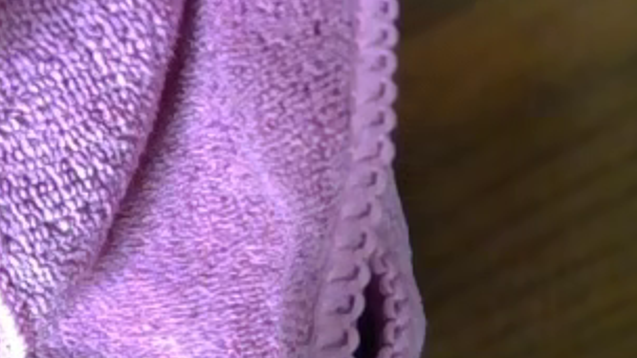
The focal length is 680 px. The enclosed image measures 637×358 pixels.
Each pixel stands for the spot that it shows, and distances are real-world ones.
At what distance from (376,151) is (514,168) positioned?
0.084 feet

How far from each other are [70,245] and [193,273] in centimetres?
2.3

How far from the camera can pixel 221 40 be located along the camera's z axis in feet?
0.389

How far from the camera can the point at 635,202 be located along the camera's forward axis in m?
0.091

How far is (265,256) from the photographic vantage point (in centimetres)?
11.5

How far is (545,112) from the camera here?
97 mm

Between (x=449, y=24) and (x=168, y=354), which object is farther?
(x=168, y=354)

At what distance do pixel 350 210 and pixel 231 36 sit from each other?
4.6 centimetres

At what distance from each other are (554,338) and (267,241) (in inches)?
1.89

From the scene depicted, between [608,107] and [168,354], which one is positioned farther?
[168,354]

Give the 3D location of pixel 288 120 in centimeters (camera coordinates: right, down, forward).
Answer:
(-0.5, -0.9, 11.1)

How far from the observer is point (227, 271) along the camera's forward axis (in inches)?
4.71

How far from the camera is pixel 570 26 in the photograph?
0.312 ft

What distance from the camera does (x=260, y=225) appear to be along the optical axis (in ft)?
0.378

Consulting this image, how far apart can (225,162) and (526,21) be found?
0.178 ft

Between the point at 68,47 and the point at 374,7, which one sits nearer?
the point at 374,7

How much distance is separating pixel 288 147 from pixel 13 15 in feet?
0.168

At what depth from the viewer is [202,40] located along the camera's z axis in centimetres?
12.0

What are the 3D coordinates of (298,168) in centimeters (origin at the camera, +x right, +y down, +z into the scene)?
(-0.3, -0.2, 11.0)

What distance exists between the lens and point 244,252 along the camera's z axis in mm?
117

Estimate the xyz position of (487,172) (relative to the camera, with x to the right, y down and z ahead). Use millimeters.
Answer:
(25, -1, 102)
